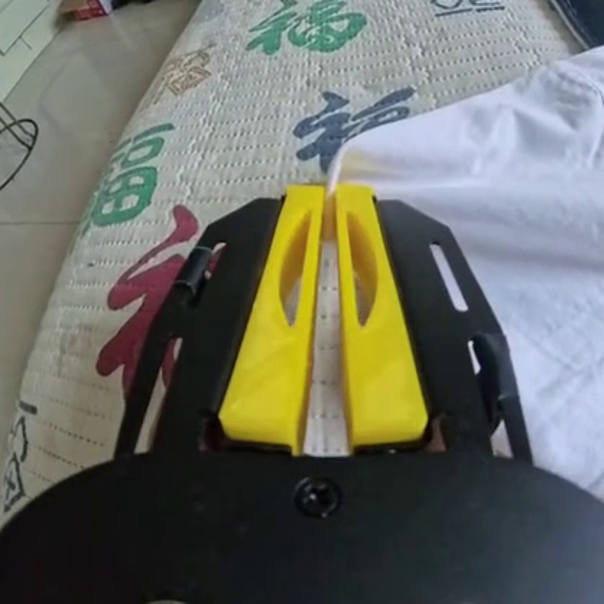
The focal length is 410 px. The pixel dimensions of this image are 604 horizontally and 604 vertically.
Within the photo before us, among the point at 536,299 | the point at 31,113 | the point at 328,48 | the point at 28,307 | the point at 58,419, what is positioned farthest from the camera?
the point at 31,113

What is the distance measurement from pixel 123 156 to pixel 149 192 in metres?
0.094

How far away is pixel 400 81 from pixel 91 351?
358 millimetres

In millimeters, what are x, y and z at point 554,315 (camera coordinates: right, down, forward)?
(151, 17, 221)

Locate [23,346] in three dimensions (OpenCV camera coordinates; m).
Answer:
(-0.948, 0.212, 1.248)

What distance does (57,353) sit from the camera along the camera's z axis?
31.8 centimetres

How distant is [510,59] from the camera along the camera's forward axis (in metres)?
0.296

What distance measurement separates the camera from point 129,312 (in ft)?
0.996

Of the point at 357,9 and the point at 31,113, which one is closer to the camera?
the point at 357,9

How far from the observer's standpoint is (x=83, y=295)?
333 mm

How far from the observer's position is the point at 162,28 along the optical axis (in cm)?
178.6

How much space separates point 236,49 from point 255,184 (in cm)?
24.0

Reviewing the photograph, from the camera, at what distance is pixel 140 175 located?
37.2 centimetres

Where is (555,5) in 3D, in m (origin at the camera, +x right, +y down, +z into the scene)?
(0.279, -0.300, 0.299)

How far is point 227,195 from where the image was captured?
1.072 ft

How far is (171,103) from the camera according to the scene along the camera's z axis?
0.420m

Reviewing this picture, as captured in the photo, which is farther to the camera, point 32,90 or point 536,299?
point 32,90

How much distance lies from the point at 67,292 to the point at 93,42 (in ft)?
8.183

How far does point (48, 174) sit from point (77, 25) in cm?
154.7

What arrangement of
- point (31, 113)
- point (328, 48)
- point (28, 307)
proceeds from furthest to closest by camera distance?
1. point (31, 113)
2. point (28, 307)
3. point (328, 48)

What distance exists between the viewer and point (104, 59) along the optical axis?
1834mm

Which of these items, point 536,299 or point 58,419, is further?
point 58,419

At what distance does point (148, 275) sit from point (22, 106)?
8.180 feet
